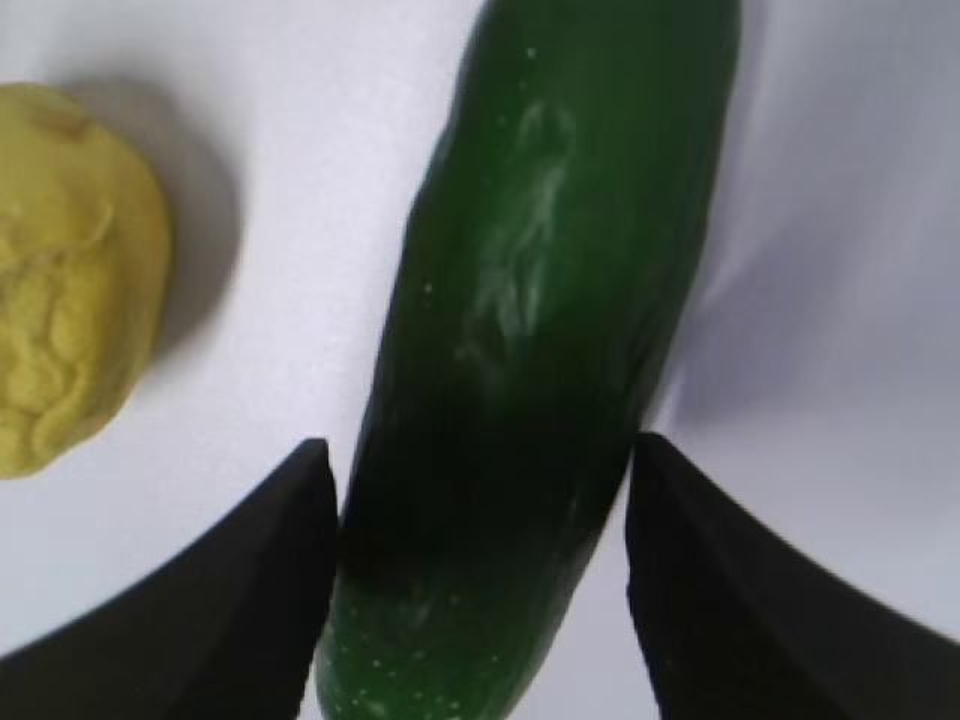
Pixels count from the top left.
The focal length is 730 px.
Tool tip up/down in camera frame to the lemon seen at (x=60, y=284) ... up
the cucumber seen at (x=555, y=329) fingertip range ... 3.8 centimeters
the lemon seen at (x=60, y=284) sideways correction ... left: 6.2 centimeters
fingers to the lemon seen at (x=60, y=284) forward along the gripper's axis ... 0.6 centimeters
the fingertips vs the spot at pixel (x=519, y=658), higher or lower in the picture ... higher
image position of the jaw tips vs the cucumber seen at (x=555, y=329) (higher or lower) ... lower
